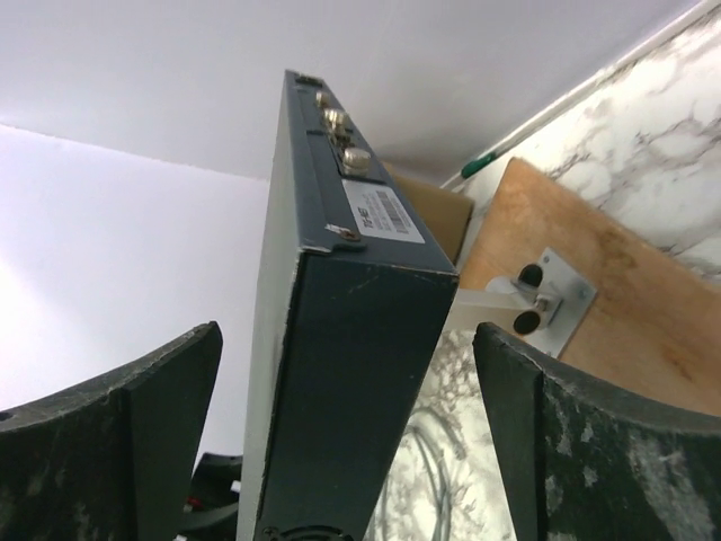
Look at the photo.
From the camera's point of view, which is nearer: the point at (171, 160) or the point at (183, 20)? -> the point at (183, 20)
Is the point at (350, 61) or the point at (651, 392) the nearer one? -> the point at (651, 392)
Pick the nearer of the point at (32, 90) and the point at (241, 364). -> the point at (32, 90)
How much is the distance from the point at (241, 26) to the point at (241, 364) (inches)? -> about 26.1 inches
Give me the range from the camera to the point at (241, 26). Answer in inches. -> about 21.0 inches
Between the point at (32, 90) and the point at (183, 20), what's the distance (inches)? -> about 15.8 inches
